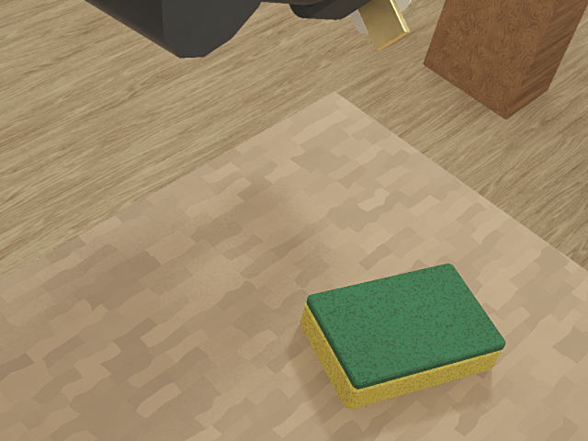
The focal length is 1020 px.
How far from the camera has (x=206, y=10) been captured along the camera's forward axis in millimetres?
424

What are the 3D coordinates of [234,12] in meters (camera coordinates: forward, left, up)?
(0.446, 0.026, 0.091)

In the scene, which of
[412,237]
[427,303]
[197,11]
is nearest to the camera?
[197,11]

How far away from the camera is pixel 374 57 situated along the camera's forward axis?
2394 millimetres

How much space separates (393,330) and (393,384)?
32 millimetres

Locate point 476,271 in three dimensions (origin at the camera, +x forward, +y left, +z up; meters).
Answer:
(0.671, -0.119, -0.033)

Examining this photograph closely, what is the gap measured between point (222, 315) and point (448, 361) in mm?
134

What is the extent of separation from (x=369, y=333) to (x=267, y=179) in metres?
0.16

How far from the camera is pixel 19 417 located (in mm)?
530

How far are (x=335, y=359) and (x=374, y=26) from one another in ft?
0.62

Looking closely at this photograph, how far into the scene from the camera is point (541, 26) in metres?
2.15

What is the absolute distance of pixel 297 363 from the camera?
0.59 m

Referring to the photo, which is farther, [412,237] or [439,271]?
[412,237]

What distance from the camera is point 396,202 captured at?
27.69 inches

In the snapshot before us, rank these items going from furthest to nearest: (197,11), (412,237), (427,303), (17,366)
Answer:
(412,237) → (427,303) → (17,366) → (197,11)

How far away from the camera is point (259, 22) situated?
2.40 m

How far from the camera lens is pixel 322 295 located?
595mm

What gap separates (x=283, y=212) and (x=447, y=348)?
0.499ft

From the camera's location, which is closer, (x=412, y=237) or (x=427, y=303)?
(x=427, y=303)

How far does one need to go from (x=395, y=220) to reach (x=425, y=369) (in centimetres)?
14.3

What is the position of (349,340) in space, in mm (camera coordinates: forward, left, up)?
(575, -31, -67)

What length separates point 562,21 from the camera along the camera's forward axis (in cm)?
219.6

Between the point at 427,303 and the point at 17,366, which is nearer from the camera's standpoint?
the point at 17,366
